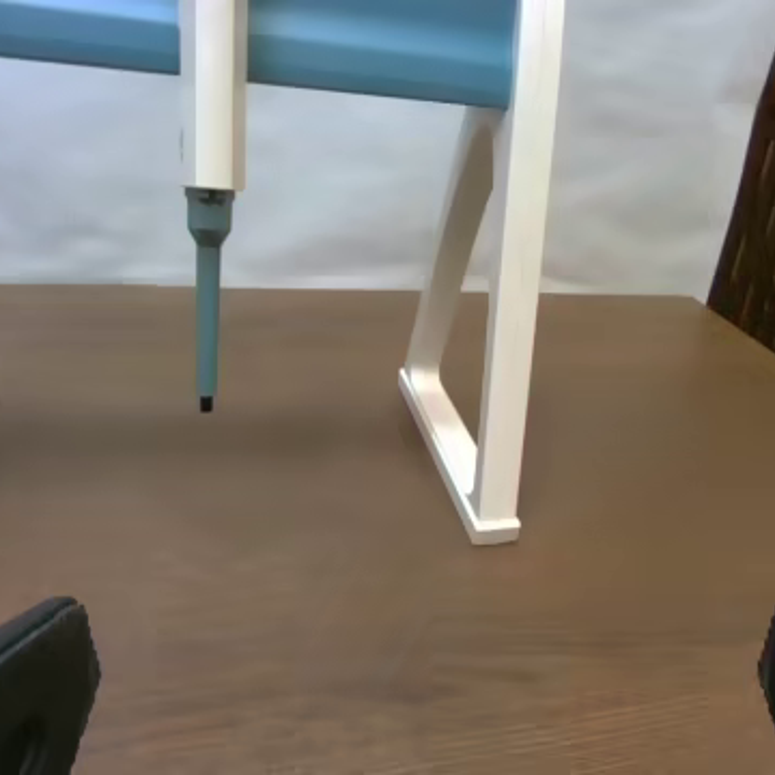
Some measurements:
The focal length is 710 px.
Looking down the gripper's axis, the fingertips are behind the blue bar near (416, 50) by 10.2 in.
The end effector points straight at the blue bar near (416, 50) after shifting 0.4 in left and 2.5 in up.
